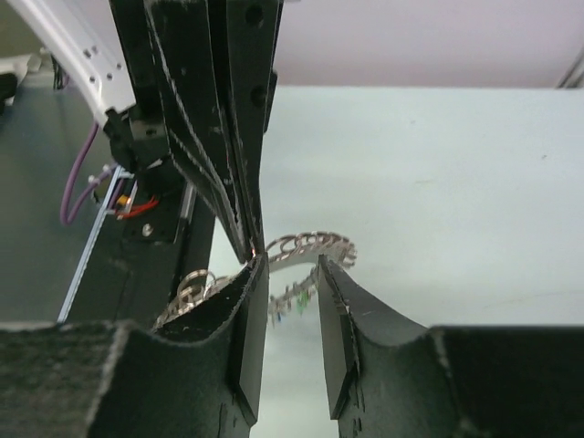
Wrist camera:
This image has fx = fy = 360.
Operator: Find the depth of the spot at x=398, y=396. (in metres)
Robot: 0.045 metres from the camera.
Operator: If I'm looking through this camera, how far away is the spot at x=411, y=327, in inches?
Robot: It's 3.0 inches away.
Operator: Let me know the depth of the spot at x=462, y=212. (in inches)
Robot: About 20.6 inches from the camera.
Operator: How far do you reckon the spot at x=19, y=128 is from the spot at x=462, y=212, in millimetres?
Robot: They're about 755 millimetres apart.
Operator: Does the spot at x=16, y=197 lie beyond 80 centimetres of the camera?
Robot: No.
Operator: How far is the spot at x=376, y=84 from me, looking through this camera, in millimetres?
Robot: Looks like 738 millimetres.
